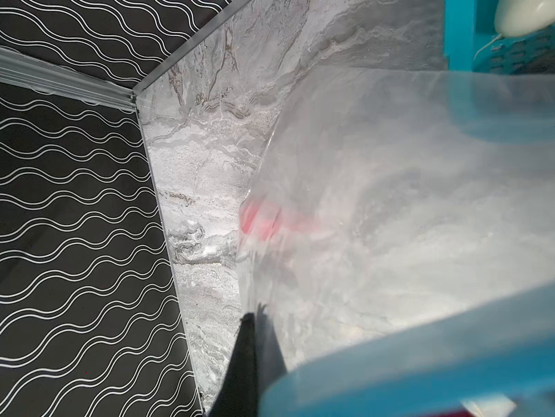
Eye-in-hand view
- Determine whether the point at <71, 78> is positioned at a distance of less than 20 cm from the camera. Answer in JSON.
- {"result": false}
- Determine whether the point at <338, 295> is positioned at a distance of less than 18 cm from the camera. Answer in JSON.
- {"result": false}
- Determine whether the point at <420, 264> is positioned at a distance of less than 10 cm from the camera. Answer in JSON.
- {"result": false}
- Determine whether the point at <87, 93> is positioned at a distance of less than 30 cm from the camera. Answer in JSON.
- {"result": false}
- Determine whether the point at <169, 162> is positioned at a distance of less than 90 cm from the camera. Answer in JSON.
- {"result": true}
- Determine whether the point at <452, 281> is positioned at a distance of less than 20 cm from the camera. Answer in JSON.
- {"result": false}
